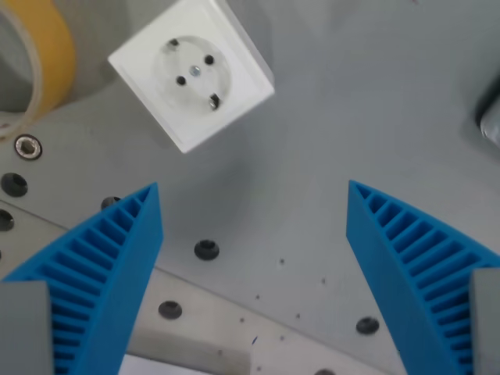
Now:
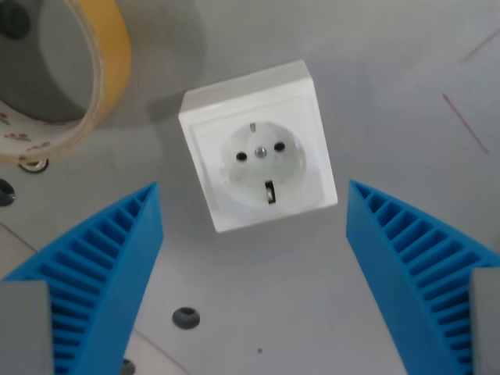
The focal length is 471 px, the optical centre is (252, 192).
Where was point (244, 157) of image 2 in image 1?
[183, 80]
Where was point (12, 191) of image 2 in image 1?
[25, 183]
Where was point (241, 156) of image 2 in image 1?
[180, 81]
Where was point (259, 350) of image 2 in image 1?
[281, 260]
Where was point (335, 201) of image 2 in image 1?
[272, 91]
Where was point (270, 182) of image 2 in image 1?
[214, 95]
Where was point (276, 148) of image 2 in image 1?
[207, 62]
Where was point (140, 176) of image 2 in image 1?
[117, 134]
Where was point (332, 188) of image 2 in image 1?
[263, 79]
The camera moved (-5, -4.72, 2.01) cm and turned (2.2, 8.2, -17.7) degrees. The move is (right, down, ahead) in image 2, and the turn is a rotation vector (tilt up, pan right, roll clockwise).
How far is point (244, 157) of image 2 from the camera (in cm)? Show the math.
Match in image 1: (183, 80)
Lens distortion: small
Corrected for the turn = (183, 80) rotated by (-2.2, -8.2, 17.7) degrees = (150, 70)
Shift in x = 150 − 244 = -94 px
Pixels from centre = 150 − 252 = -102 px
Depth = (focal length × move right − pixels from centre × move ahead) ÷ shift = (471 × (-5) − (-102) × 2.01) ÷ (-94) = (-2355 − (-205.02)) ÷ (-94) = -2149.98 ÷ (-94) = 22.9 cm
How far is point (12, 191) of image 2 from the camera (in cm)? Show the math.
Match in image 1: (25, 183)
Lens distortion: small
Corrected for the turn = (25, 183) rotated by (-2.2, -8.2, 17.7) degrees = (-51, 116)
Shift in y = 116 − 191 = -75 px
Pixels from centre = 116 − 192 = -76 px
Depth = (focal length × move down − pixels from centre × move ahead) ÷ shift = (471 × (-4.72) − (-76) × 2.01) ÷ (-75) = (-2223.12 − (-152.76)) ÷ (-75) = -2070.36 ÷ (-75) = 27.6 cm
